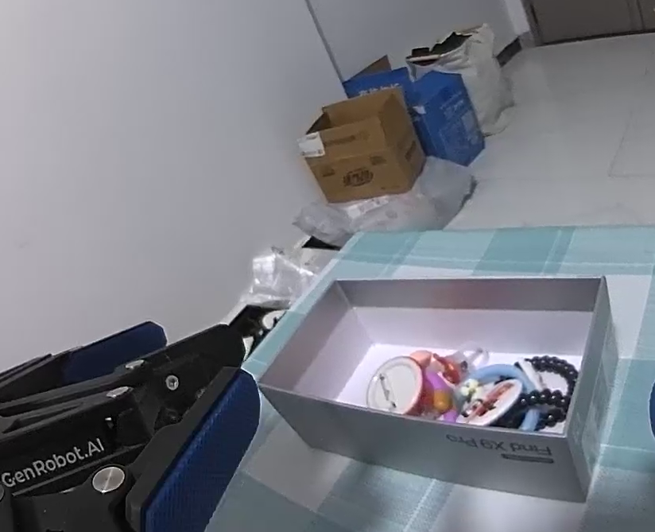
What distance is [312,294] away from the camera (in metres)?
0.45

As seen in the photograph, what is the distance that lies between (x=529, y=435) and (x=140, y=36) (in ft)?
3.73

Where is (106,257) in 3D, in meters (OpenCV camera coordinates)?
(-0.494, -0.011, 1.010)

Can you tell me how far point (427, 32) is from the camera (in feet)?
5.65

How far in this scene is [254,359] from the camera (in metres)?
0.41

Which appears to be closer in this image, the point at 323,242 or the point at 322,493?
the point at 322,493

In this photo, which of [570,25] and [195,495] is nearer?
[195,495]

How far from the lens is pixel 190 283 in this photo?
1.15 meters

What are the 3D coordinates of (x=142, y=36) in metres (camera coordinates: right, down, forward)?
(-0.459, -0.504, 0.996)

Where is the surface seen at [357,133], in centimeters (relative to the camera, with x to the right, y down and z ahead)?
(6.6, -31.9, 116.3)

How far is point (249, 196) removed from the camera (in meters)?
1.25

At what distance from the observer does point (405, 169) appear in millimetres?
1195

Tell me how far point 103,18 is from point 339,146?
0.67 metres

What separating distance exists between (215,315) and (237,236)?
0.20m

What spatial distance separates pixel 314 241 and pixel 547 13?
1.82 meters

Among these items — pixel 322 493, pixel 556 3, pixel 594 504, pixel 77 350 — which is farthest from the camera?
pixel 556 3

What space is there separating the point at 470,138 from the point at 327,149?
1.660 feet

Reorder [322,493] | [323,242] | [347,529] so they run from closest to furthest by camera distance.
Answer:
[347,529] → [322,493] → [323,242]

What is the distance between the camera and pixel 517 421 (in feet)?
0.74

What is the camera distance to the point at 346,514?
9.85 inches

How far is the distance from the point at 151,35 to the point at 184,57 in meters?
0.10

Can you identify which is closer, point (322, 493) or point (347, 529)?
point (347, 529)

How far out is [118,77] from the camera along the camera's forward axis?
977 mm
